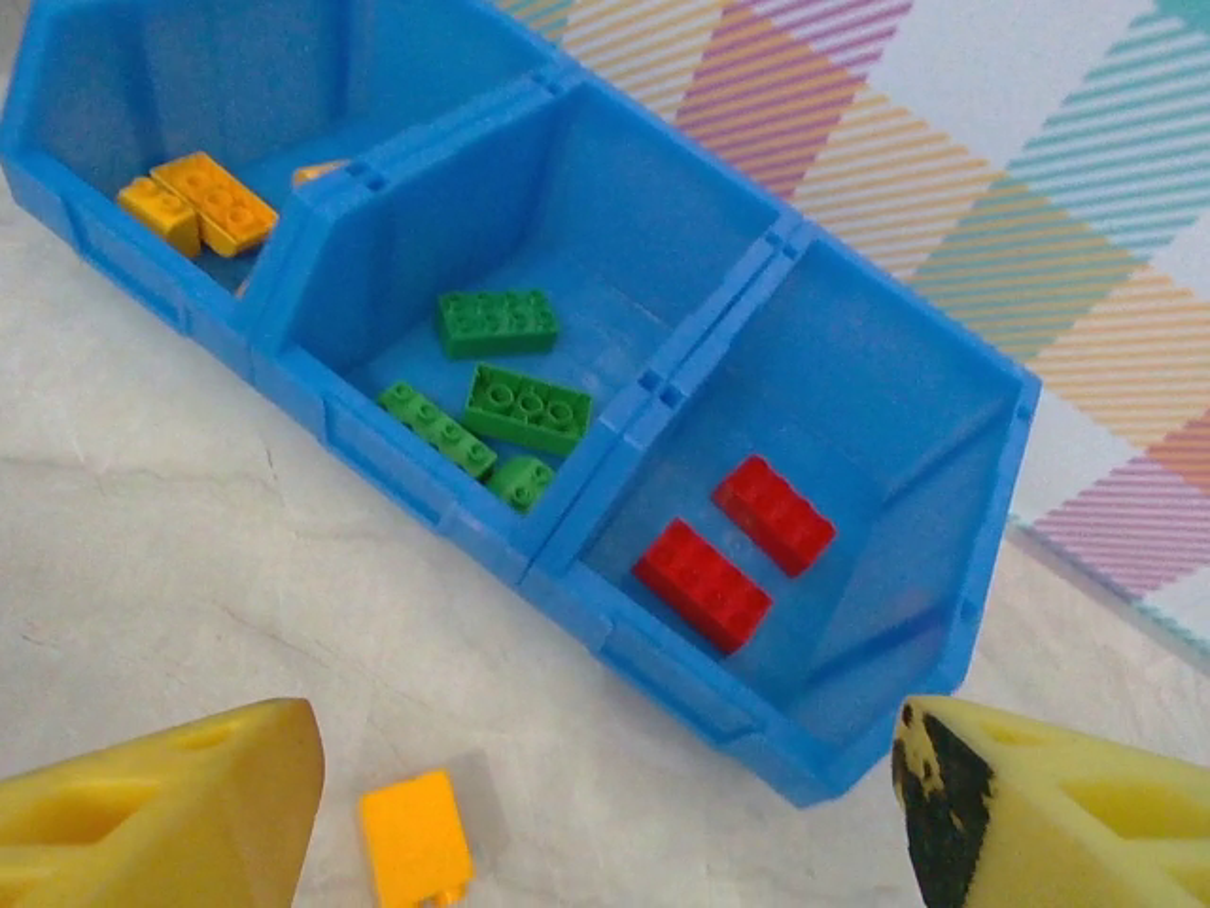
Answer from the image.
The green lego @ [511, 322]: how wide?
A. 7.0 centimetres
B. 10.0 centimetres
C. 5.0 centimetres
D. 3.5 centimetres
D
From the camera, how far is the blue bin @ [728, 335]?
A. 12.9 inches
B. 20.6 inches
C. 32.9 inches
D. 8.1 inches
A
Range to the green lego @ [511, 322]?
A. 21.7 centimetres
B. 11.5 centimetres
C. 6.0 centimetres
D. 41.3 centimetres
D
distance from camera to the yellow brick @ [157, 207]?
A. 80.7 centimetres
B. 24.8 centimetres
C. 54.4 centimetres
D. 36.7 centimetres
D
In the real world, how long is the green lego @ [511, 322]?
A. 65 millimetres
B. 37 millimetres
A
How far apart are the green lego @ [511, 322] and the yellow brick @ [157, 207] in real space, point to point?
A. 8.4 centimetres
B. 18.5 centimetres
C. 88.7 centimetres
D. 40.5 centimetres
B
